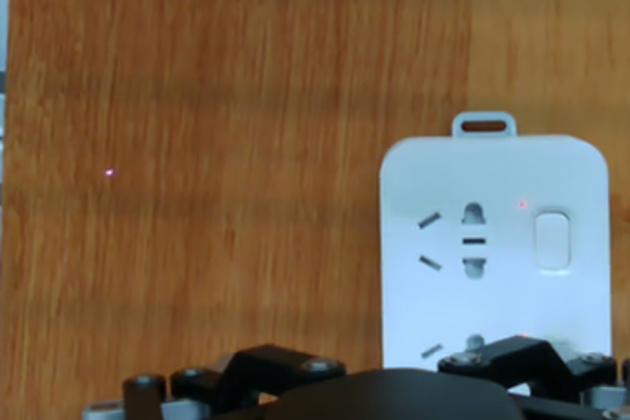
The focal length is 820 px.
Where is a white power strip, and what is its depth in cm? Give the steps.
Location: (493, 196)
Edges: (383, 241), (609, 237)
Apparent size = sqrt((609 - 383)^2 + (241 - 237)^2) = 226 px
Physical size ≈ 7.2 cm
Depth = focal length * physical size / apparent size = 820 * 7.2 / 226 = 26.1 cm
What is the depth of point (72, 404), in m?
0.298
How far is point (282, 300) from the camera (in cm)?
29.5
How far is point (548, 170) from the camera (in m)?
0.263
